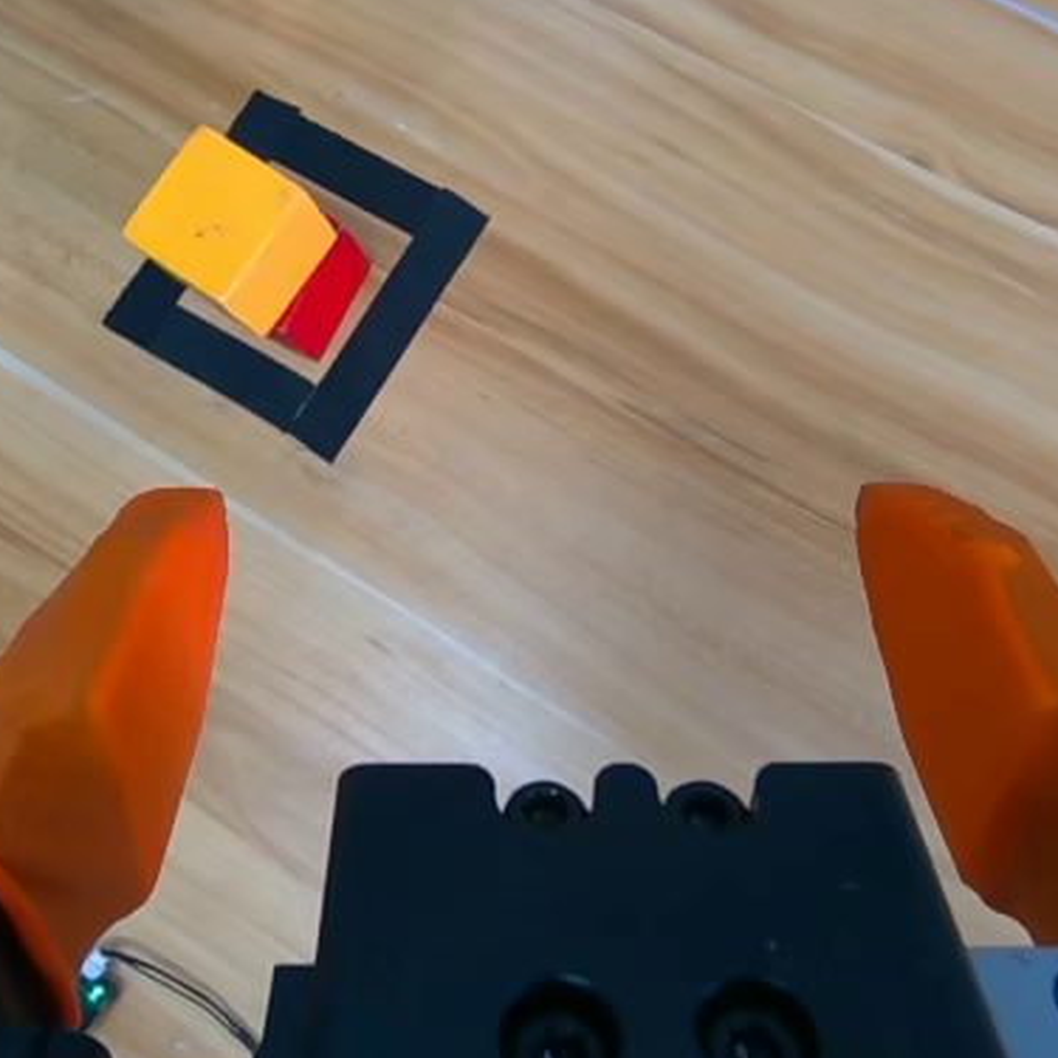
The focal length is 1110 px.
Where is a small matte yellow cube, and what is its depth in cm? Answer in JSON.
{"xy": [227, 221], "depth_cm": 31.1}
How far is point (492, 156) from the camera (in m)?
0.390
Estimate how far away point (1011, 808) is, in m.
0.113
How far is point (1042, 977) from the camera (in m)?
0.078
